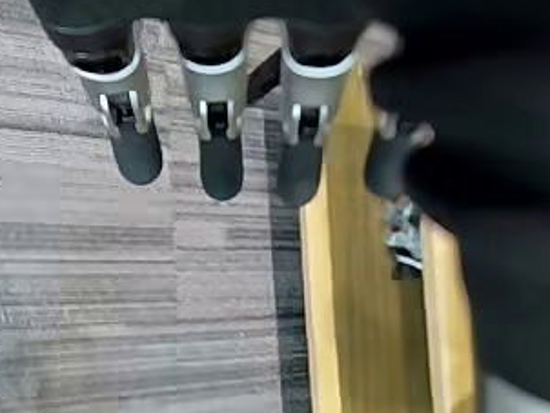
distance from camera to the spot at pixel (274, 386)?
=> roughly 680 millimeters
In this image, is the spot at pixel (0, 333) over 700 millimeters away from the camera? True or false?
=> false
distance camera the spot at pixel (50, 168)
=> roughly 613 millimeters
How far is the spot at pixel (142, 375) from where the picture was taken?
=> roughly 612 millimeters
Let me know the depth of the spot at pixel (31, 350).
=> roughly 571 millimeters
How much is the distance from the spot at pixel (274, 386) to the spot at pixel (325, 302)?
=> roughly 143 millimeters
